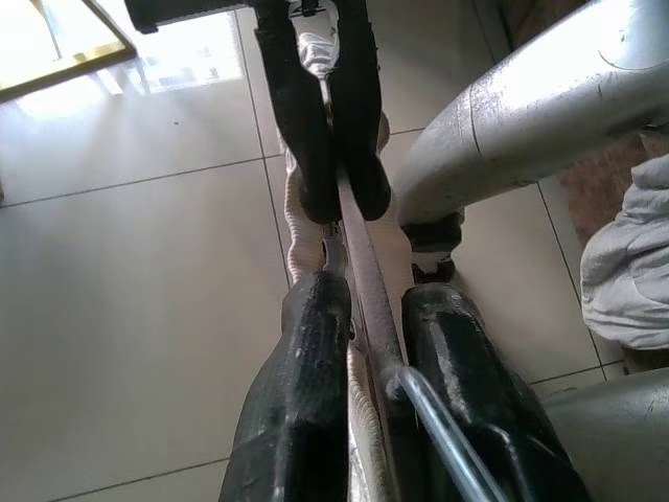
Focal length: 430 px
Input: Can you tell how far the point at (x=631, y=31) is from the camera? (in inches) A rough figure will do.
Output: 10
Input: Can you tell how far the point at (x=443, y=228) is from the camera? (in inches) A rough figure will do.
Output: 19
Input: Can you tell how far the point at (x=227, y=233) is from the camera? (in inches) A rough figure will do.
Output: 34
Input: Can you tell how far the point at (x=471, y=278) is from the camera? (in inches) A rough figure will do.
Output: 34
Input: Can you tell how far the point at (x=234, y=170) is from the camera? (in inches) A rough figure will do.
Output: 35
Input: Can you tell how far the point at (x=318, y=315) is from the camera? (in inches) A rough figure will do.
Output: 3
